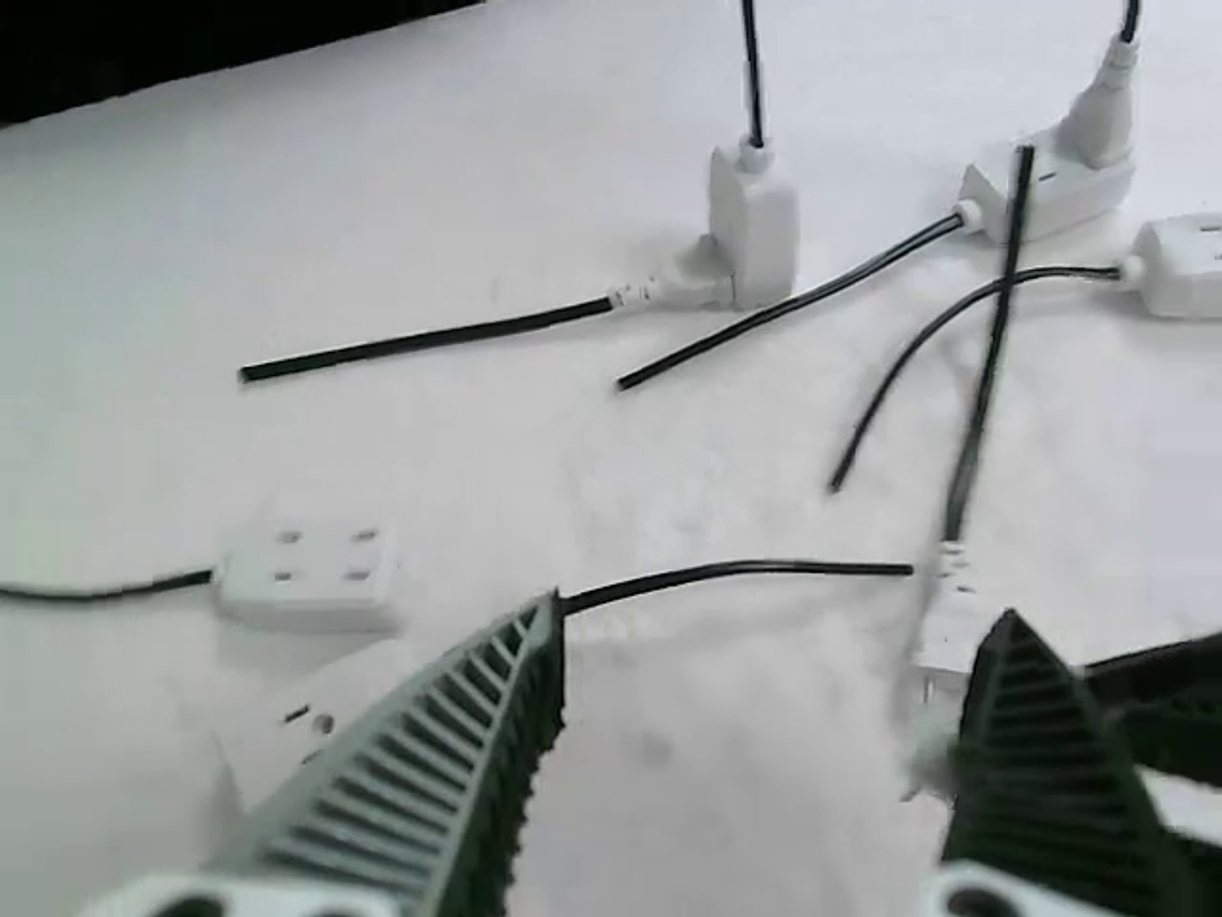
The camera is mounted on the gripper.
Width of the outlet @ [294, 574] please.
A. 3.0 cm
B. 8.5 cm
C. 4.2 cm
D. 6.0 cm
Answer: A. 3.0 cm
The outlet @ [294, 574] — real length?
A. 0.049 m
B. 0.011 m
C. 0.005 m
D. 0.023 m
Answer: A. 0.049 m
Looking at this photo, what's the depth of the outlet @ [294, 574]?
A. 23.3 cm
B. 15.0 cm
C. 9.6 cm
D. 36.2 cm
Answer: A. 23.3 cm
